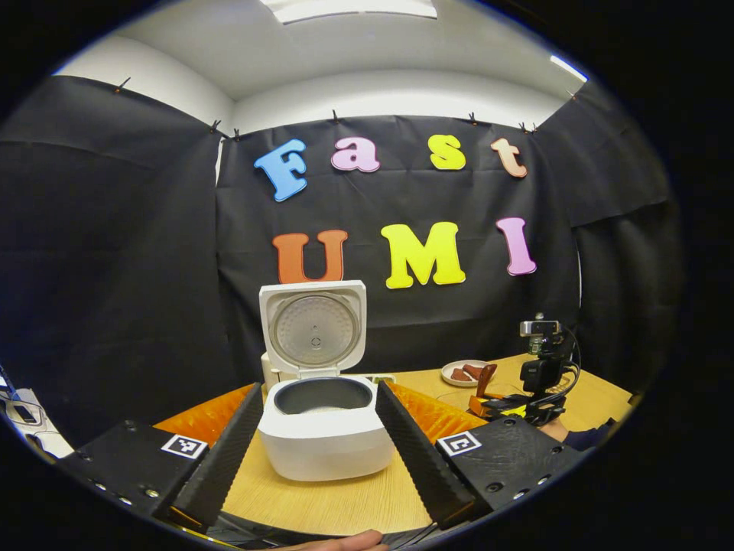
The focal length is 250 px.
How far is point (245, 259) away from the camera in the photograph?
946 mm

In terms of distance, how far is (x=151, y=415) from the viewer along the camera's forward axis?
0.448 meters

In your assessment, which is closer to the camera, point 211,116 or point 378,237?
point 378,237

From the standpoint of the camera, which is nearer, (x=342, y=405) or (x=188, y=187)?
(x=342, y=405)

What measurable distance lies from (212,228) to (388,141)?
0.945m

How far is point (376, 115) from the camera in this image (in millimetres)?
1027

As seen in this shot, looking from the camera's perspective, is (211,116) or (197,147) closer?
(197,147)

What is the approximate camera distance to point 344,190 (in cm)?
101.5

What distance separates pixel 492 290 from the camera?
976 mm

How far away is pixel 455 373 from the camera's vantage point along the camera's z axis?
769 mm

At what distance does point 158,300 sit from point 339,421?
2.488ft

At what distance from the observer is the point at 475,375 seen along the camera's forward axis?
28.40 inches

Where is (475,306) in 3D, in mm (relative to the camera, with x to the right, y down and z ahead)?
(475, 146, 974)

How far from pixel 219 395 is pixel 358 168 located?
130.5 centimetres

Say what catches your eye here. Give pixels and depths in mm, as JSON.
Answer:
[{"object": "white rice cooker", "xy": [326, 440], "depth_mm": 252}, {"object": "dark inner pot", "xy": [322, 396], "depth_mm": 493}]

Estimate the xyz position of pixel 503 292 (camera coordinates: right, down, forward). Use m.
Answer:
(0.620, 0.082, 0.974)

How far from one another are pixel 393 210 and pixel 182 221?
2.877 ft

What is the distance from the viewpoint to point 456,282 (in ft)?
3.275
